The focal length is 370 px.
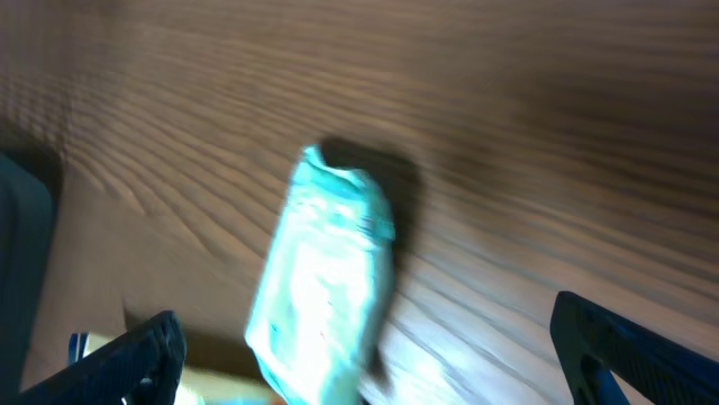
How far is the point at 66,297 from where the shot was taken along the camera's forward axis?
327mm

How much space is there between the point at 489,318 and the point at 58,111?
417 millimetres

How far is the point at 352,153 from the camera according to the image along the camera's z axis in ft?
0.631

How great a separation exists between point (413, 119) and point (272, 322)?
11.9cm

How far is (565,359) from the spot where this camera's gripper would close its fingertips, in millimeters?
51

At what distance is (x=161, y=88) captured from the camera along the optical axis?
272mm

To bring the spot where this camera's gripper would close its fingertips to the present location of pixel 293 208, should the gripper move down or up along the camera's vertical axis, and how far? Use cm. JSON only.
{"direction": "up", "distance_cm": 3.1}

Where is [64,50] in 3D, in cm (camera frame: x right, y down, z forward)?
(-28.0, -14.5, 34.7)

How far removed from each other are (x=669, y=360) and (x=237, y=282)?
0.211m

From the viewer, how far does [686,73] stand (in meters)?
0.128

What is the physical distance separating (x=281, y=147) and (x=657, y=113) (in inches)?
6.89

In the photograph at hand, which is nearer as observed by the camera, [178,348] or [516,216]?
[178,348]

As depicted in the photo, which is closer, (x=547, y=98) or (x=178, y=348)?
(x=178, y=348)

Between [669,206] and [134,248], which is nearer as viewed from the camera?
[669,206]

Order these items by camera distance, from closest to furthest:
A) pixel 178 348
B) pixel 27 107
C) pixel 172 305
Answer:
pixel 178 348 < pixel 172 305 < pixel 27 107

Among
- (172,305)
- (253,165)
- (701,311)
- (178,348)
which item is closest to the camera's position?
(178,348)

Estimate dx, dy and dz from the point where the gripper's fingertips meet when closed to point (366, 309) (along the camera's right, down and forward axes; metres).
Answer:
(0.005, 0.011, 0.058)

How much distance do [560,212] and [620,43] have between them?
68 mm

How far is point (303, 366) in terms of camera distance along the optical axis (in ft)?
0.526

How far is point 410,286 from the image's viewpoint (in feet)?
0.575

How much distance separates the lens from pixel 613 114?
0.138 metres

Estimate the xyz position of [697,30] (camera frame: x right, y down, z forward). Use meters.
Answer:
(0.119, -0.059, 0.127)

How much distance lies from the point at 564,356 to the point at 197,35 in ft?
0.916

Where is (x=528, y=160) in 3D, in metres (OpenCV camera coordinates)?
(0.072, -0.017, 0.152)

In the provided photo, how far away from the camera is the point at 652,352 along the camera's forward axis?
0.208 feet

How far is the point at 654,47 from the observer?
5.21 inches

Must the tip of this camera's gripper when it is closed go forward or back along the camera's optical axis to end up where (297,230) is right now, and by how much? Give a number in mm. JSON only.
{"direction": "forward", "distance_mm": 75}
